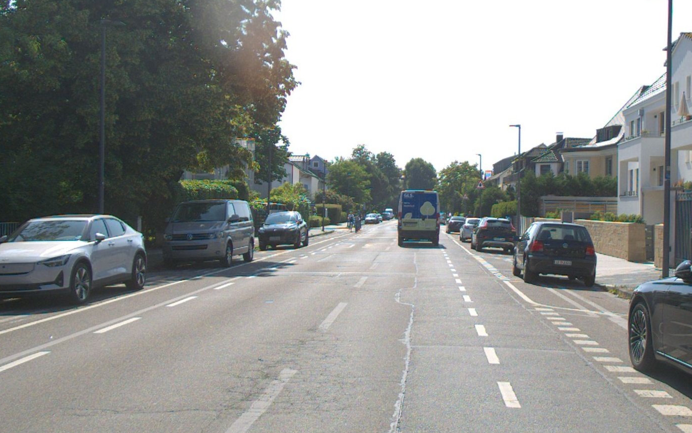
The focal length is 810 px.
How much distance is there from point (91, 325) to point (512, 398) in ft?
21.5

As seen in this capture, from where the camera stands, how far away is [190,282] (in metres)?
18.0

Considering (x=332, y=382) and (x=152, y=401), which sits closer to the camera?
(x=152, y=401)

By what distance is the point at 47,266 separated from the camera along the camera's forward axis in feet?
44.2

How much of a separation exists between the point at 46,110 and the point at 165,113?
11.6 feet

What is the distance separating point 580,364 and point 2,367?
5820 mm

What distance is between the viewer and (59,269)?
13.6m

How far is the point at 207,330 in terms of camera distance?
10.6 meters

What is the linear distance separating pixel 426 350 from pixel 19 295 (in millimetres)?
7520

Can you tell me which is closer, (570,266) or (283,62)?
(570,266)

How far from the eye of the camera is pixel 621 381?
299 inches

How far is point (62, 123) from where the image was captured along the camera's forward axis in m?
29.8

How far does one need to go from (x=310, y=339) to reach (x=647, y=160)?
36.6 meters

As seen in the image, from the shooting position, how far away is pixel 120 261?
1578 centimetres

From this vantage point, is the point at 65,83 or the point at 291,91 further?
the point at 291,91

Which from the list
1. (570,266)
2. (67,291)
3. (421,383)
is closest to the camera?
(421,383)

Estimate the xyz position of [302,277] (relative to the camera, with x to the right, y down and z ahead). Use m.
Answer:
(-1.00, 1.36, 18.84)

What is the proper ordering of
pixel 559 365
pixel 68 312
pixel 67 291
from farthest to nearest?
1. pixel 67 291
2. pixel 68 312
3. pixel 559 365

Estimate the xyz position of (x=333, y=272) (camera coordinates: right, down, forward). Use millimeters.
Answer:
(-309, 1348, 20472)

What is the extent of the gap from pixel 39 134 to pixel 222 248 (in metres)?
7.18

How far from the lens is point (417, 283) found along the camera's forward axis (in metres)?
17.6

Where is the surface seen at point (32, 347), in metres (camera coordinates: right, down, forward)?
(-3.55, 1.41, 9.42)

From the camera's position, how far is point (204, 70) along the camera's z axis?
2871 centimetres
